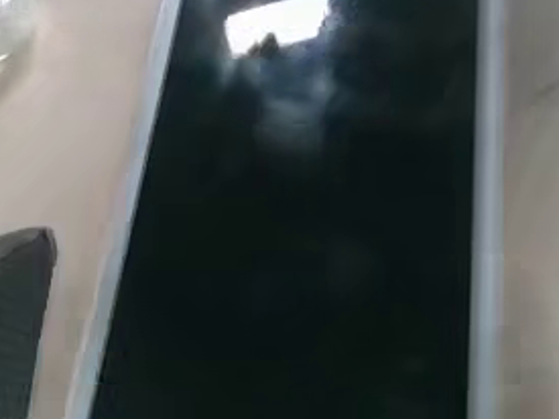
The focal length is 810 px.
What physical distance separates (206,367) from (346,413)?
0.77 inches

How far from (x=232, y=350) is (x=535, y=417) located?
4.3 centimetres

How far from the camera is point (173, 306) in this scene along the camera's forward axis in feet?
0.363

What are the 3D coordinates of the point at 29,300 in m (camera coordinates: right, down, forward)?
(-0.028, 0.010, 0.090)

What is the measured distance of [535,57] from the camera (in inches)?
5.32

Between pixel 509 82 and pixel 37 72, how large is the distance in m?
0.077

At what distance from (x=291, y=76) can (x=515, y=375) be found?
56 mm

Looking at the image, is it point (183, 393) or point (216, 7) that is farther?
point (216, 7)

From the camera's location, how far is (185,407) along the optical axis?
105mm

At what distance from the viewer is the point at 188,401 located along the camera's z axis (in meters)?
0.105

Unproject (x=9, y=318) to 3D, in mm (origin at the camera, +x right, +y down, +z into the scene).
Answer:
(-29, 11, 83)

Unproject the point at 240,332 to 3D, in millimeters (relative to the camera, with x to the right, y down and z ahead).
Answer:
(-5, 17, 110)

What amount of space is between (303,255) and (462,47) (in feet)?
0.147

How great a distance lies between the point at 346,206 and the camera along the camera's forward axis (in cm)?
11.8

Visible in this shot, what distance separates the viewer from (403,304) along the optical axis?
0.112 meters

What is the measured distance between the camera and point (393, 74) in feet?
0.420

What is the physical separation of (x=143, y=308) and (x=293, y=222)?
25 millimetres

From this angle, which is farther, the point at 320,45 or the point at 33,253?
the point at 320,45

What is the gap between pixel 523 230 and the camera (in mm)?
121

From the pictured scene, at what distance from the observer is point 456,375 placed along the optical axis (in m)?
0.108
